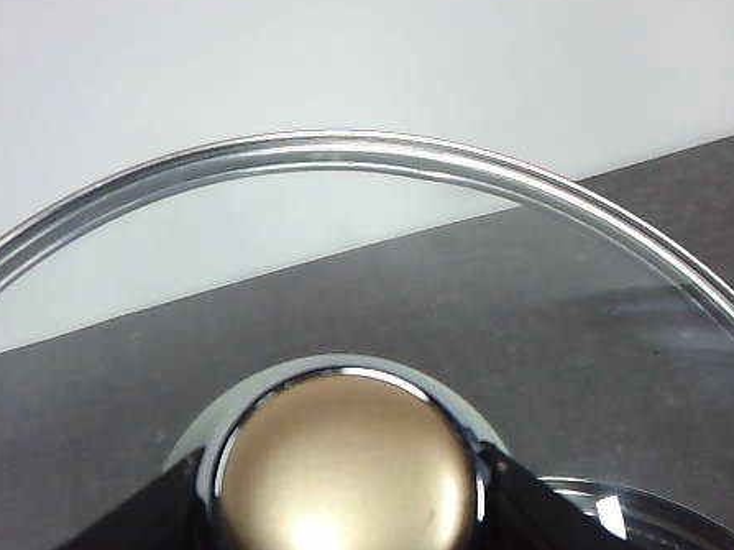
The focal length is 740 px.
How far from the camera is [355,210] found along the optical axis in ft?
2.674

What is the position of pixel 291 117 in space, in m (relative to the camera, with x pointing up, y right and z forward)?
(0.155, -0.075, 0.742)

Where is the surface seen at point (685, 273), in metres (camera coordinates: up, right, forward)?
(0.000, 0.074, 0.176)

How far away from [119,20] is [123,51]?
0.026 metres

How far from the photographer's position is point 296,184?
779mm

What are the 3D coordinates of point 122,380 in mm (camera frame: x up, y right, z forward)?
(-103, -239, 719)

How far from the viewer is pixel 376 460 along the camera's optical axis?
0.105m

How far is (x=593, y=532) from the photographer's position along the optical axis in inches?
3.72

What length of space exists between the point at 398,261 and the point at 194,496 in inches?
28.11

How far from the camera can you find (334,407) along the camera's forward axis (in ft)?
0.355

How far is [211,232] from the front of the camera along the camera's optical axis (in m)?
0.775

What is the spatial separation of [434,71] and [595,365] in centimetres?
33.2

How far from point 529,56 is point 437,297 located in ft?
0.876

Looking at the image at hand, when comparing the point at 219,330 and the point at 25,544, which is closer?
the point at 25,544

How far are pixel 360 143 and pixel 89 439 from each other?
0.564 meters

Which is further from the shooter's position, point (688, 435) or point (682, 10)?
point (682, 10)

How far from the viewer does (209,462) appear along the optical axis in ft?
0.365

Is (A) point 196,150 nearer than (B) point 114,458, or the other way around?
(A) point 196,150

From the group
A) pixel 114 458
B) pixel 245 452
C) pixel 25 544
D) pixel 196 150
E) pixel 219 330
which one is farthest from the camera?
pixel 219 330

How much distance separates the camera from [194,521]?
0.370 feet

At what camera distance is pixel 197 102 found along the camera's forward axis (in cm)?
70.9

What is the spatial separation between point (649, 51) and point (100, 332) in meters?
0.660

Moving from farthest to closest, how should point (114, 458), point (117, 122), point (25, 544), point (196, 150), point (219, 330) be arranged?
point (219, 330) > point (117, 122) > point (114, 458) > point (25, 544) > point (196, 150)
